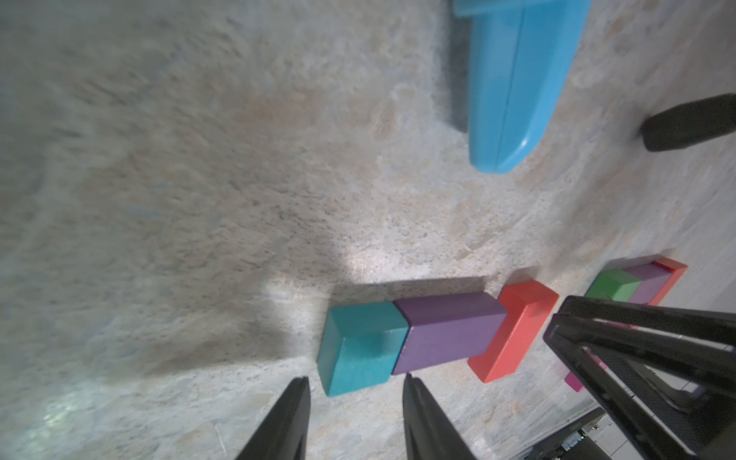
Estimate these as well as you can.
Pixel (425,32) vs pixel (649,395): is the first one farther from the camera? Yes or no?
no
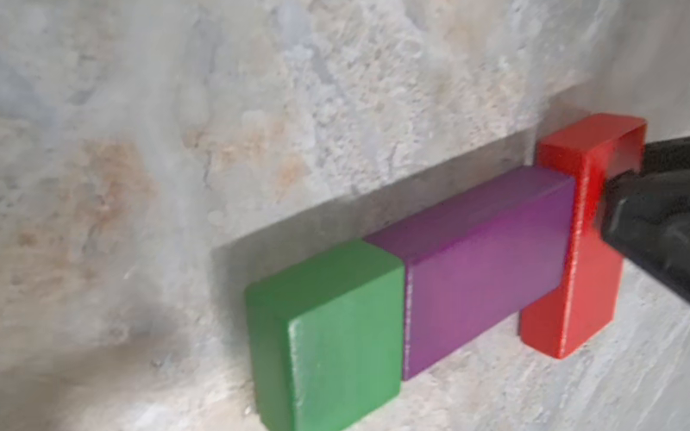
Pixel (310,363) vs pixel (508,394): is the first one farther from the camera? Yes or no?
no
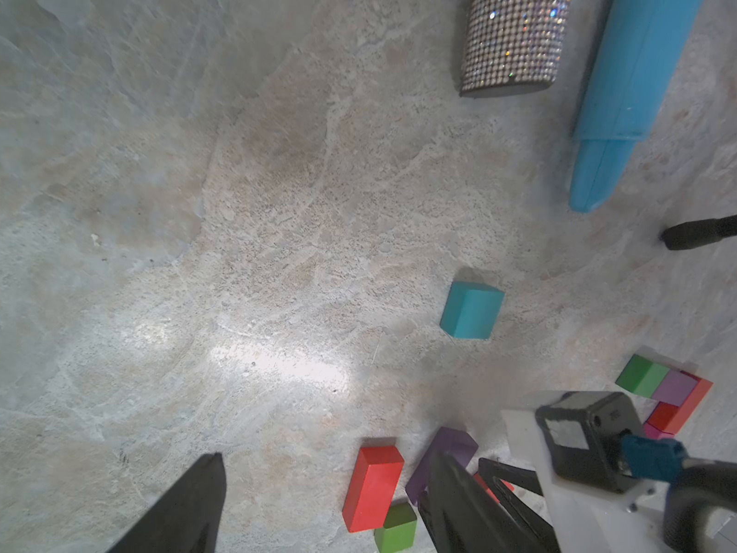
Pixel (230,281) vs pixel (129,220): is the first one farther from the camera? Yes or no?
yes
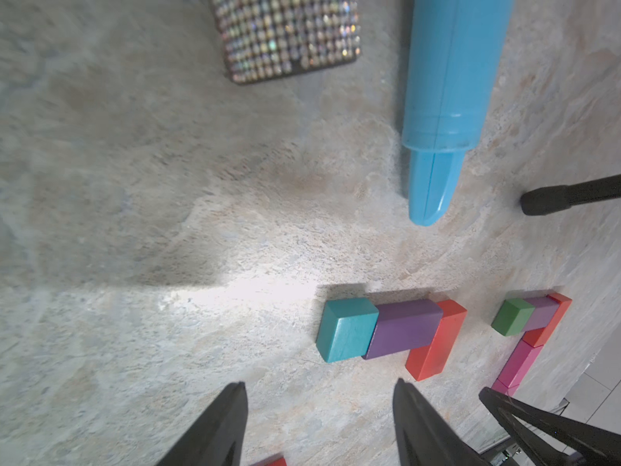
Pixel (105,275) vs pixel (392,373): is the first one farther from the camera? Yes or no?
no
